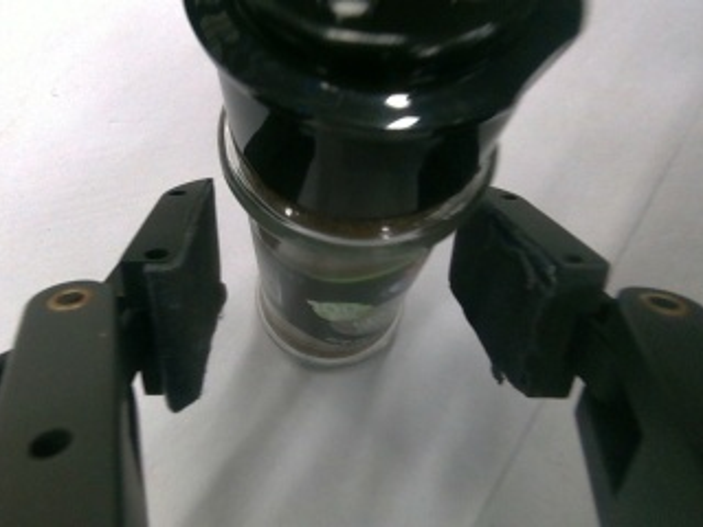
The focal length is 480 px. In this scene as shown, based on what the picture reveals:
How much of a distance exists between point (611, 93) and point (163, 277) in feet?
0.62

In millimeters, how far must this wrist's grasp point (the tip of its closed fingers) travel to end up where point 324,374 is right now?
45

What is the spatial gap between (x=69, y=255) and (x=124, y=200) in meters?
0.03

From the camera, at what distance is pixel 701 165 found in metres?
0.18

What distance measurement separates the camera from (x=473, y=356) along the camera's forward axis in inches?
5.53

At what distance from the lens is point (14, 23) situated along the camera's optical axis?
0.18 metres

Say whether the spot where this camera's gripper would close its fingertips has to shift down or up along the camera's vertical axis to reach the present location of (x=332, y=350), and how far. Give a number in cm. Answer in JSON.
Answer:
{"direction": "down", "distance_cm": 2.5}

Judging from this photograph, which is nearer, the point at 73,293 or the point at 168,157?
the point at 73,293

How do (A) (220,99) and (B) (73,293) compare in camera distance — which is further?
(A) (220,99)

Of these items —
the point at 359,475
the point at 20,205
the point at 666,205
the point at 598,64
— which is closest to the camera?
the point at 359,475

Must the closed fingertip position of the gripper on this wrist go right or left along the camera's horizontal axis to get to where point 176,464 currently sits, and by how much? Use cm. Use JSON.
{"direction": "left", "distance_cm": 4.0}

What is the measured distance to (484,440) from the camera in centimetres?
13.1

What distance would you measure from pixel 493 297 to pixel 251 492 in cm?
8.3

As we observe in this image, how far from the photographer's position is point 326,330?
0.10 metres

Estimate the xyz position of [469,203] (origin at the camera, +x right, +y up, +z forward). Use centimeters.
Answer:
(1.5, 0.8, 6.4)

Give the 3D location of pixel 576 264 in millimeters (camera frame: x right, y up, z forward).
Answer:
(29, 0, 65)

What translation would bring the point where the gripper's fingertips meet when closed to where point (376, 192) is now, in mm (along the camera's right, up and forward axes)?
(8, 3, -54)

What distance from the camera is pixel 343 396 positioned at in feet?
0.43

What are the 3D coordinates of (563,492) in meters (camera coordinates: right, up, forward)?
(0.054, -0.059, 0.127)

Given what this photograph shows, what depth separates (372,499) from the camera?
122 mm

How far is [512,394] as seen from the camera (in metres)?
0.14

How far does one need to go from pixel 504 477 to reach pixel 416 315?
0.05 m

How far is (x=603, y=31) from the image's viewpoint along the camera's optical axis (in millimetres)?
204

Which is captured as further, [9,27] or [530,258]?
[9,27]

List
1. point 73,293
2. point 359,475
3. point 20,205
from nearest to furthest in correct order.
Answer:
point 73,293 < point 359,475 < point 20,205
